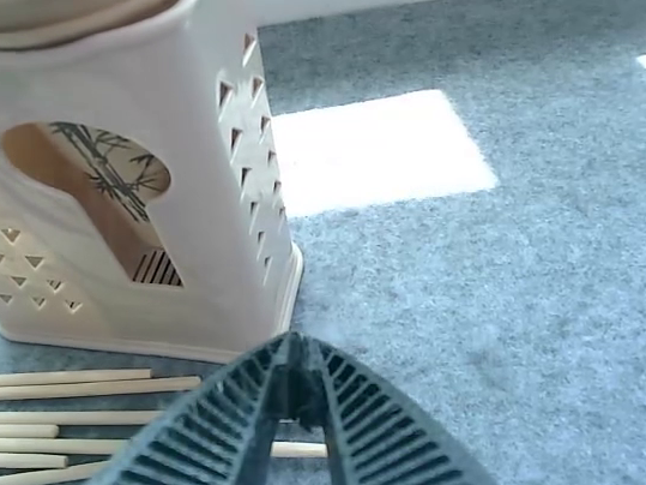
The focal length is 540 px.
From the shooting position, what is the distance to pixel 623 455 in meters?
0.205

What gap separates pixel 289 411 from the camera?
0.109 metres

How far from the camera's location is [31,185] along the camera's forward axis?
165 mm

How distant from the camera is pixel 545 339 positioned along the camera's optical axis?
0.238 metres

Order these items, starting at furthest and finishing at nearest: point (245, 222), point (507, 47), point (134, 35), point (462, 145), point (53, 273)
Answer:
point (507, 47) → point (462, 145) → point (53, 273) → point (245, 222) → point (134, 35)

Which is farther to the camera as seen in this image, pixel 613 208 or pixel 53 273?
pixel 613 208

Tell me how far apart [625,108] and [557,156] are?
0.216 feet

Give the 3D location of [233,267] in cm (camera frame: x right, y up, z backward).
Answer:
(-3.2, -0.9, -19.1)

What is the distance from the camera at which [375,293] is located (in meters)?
0.260

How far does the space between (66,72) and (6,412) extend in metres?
0.176

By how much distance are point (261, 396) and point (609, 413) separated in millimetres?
177

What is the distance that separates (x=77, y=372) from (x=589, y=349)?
0.224 metres

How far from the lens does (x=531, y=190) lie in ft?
0.969

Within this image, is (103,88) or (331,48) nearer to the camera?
(103,88)

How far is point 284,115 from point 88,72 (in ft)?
0.769

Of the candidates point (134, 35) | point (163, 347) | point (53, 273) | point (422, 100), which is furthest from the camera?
point (422, 100)

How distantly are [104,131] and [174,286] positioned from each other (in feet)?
0.243

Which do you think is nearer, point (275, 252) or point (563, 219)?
point (275, 252)

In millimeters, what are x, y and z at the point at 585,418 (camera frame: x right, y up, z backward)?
(106, -71, -215)

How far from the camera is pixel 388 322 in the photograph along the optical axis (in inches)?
9.84

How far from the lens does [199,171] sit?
154 mm

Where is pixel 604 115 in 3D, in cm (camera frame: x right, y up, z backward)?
(17.4, 7.8, -33.0)

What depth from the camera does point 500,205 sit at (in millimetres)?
290
